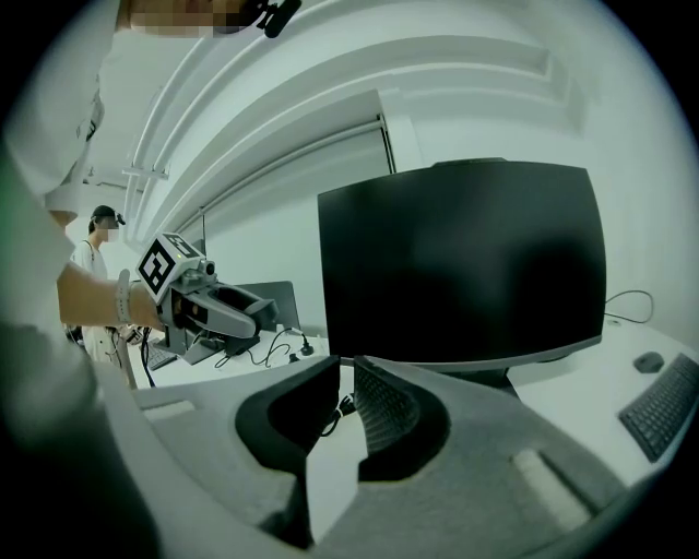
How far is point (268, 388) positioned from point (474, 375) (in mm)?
393

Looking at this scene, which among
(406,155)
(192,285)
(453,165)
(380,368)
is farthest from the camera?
(406,155)

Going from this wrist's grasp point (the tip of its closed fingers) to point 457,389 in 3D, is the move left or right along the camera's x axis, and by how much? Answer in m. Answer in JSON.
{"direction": "right", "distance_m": 0.056}

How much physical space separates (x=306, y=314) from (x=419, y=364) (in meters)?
0.829

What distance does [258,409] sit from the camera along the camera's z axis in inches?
1.68

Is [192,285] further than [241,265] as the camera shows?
No

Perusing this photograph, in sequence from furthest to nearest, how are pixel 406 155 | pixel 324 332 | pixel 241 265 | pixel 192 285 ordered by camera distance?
pixel 241 265
pixel 324 332
pixel 406 155
pixel 192 285

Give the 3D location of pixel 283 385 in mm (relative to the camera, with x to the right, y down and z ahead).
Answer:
(-28, 50, 63)

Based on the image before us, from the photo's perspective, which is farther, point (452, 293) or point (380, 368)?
point (452, 293)

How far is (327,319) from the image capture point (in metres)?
0.291

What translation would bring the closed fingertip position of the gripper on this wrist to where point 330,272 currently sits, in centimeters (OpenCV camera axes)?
(-2.1, -5.7, 18.0)

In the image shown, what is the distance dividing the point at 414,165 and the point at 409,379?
645 mm

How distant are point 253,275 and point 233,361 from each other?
28.90 inches

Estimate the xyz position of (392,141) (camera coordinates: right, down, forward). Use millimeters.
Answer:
(175, -503, 508)

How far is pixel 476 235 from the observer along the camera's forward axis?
19.5 centimetres

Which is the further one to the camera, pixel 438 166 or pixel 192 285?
pixel 438 166

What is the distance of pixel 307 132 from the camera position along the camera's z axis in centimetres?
74.1

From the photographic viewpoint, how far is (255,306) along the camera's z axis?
0.205 m

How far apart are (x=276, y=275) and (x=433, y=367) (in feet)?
3.251

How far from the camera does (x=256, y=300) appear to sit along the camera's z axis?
0.790ft

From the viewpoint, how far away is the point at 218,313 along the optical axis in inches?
6.23

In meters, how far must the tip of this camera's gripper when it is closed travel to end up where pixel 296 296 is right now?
0.915

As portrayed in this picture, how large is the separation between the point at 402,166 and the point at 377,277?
0.491m

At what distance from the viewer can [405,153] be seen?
0.498 metres

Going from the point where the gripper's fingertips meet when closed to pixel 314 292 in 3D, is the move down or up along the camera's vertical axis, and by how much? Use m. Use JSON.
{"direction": "down", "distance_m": 0.047}

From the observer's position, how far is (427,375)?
0.073 metres

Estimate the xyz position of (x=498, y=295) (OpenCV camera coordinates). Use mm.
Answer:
(216, 29, 184)
